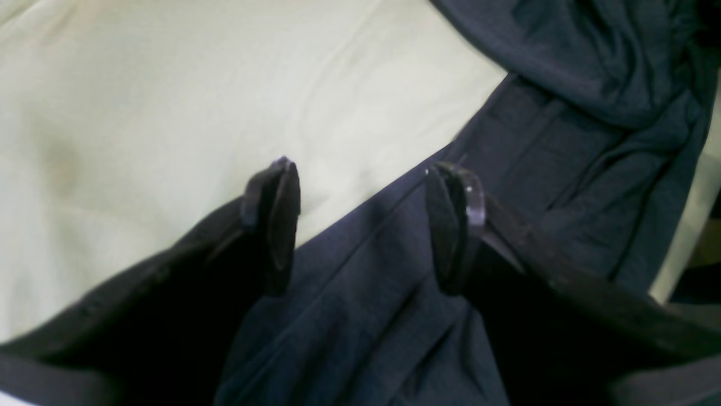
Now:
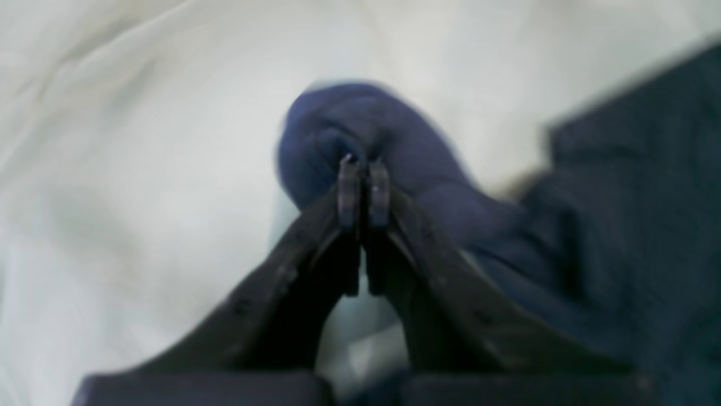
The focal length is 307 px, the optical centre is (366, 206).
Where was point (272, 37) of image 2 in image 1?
out of view
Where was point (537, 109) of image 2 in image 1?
[430, 44]
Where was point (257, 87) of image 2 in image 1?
[204, 17]
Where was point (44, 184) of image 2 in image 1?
out of view
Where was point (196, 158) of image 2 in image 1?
[148, 72]
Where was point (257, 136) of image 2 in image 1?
[206, 55]
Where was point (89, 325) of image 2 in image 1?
[38, 219]
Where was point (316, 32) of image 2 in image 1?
out of view
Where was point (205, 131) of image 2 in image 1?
[155, 50]
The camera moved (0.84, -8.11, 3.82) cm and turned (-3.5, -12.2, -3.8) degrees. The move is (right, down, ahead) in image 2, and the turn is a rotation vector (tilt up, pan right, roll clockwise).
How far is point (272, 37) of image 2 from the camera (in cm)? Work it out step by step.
Same point in image 1: out of view, so can't triangulate
Depth by eye ≈ 19.5 cm
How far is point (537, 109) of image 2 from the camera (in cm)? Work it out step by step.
Same point in image 1: (430, 44)
Lens distortion: small
Corrected for the turn = (430, 44) rotated by (3.5, 12.2, 3.8) degrees = (519, 13)
Disparity in y = 13 − 109 = -96 px
Pixels from centre = 13 − 206 = -193 px
Depth = (focal length × move down − pixels from centre × move ahead) ÷ disparity = (307 × (-8.11) − (-193) × 3.82) ÷ (-96) = (-2489.77 − (-737.26)) ÷ (-96) = -1752.51 ÷ (-96) = 18.3 cm
